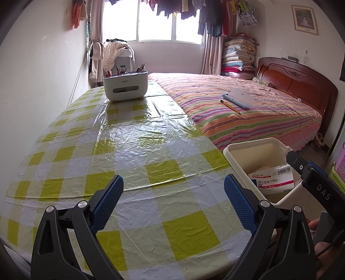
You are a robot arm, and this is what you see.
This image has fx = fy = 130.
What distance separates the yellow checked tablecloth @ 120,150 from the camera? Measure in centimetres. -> 26.6
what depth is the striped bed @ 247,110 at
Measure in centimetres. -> 49.0
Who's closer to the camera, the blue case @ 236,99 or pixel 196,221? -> pixel 196,221
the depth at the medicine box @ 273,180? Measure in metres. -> 0.254
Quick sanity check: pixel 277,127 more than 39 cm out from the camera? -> yes
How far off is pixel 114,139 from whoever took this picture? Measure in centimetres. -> 29.8
